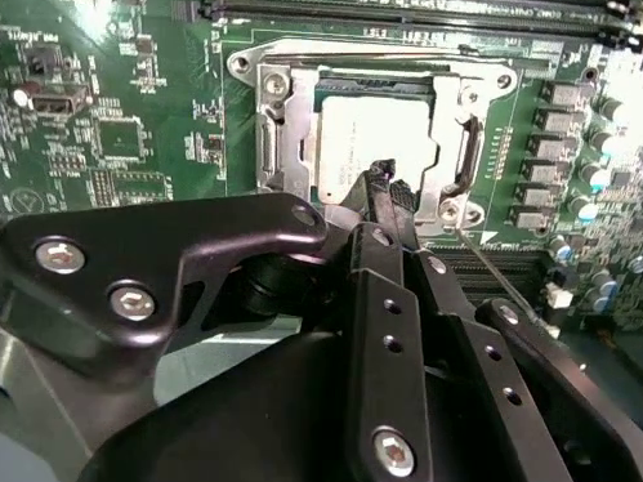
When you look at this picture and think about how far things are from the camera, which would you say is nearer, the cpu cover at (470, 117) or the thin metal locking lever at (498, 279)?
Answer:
The cpu cover.
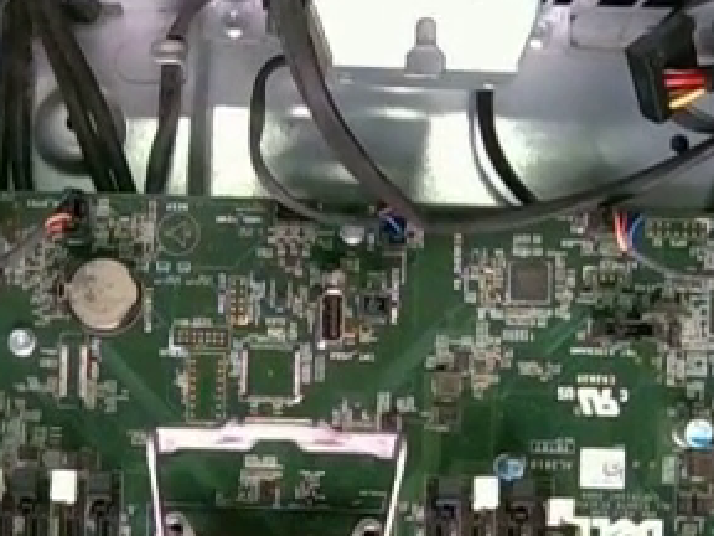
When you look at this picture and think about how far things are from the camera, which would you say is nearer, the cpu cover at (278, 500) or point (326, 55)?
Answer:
Point (326, 55).
